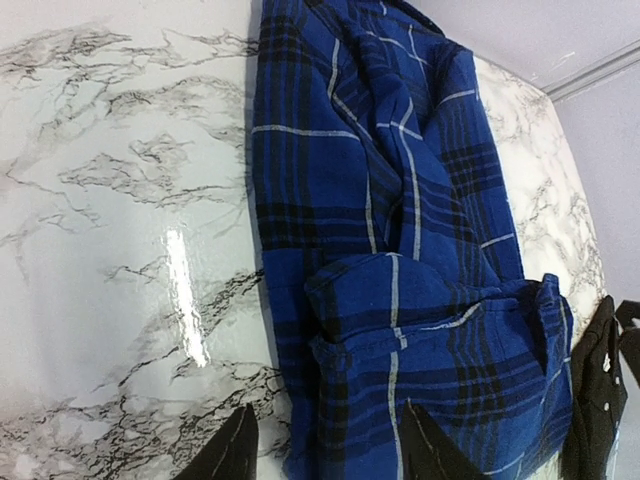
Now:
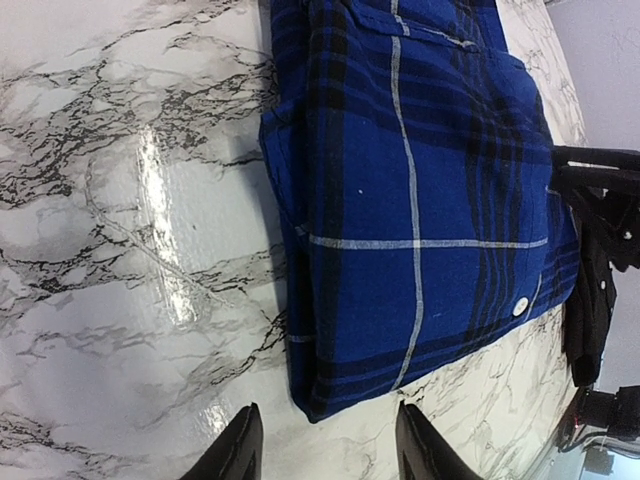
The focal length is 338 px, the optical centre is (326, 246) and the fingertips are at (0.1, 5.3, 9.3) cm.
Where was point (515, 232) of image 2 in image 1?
[489, 467]
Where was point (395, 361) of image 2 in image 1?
out of view
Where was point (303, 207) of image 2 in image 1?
out of view
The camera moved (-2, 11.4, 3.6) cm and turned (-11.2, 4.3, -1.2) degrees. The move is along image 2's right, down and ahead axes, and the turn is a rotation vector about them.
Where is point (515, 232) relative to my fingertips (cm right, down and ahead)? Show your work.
Same point in image 1: (489, 467)
Lens distortion: too large to triangulate
Depth ≈ 15.7 cm
Right of the camera ≈ 9.9 cm
Down from the camera ≈ -0.7 cm
Offset = (right, down, depth) - fingertips = (9.9, -0.7, 15.7) - (0.1, 5.3, 9.3) = (9.8, -6.0, 6.4) cm
Would closing now pinch that exact spot? no
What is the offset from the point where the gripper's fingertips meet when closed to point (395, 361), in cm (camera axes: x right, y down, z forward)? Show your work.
Same point in image 1: out of view, so can't triangulate
Depth ≈ 13.3 cm
Right of the camera ≈ 2.9 cm
Down from the camera ≈ 4.8 cm
Offset = (right, down, depth) - fingertips = (2.9, 4.8, 13.3) - (0.1, 5.3, 9.3) = (2.8, -0.5, 4.0) cm
Would closing now pinch that exact spot? no
